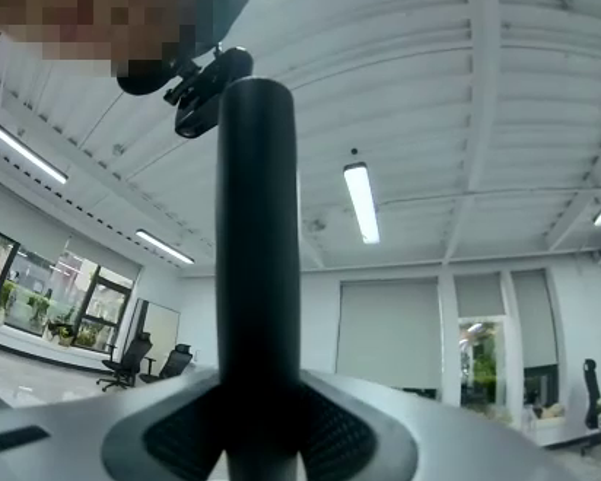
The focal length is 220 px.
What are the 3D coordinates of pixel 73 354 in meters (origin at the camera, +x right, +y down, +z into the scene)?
(-4.017, 2.026, 2.377)

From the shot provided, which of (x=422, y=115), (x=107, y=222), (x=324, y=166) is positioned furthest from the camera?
(x=107, y=222)

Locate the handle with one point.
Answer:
[258, 321]

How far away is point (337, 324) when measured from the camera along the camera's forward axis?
3339mm

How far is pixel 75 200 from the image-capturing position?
8.712ft

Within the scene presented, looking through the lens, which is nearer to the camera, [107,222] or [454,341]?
[454,341]

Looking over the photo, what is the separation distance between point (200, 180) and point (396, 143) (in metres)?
2.04

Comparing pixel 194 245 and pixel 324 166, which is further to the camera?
pixel 194 245

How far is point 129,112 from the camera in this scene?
1506 mm

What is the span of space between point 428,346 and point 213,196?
360.0 cm

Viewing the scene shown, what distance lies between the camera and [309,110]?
63.45 inches

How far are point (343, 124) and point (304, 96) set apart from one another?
15.29 inches

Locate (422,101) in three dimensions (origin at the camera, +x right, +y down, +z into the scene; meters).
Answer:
(0.931, -1.040, 1.446)

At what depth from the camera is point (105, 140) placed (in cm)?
171.8

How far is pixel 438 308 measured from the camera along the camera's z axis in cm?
302.1

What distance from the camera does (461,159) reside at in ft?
5.97

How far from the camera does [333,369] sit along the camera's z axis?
3.00 metres

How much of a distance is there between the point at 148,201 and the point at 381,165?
9.749 feet
